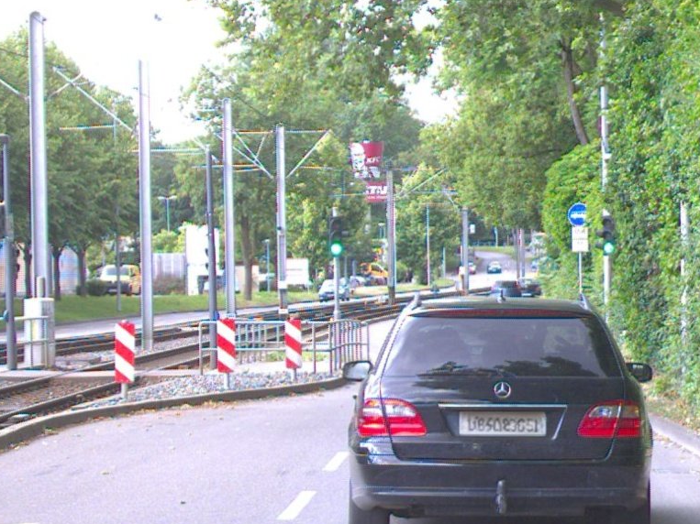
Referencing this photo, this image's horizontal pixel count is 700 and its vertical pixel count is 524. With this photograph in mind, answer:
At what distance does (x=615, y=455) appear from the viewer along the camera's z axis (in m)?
17.3

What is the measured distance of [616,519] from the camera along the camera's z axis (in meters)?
17.9

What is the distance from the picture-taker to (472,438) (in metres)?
17.3

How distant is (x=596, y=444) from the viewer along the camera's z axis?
17249 mm

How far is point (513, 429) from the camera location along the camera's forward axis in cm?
1725

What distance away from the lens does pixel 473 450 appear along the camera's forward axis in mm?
17276
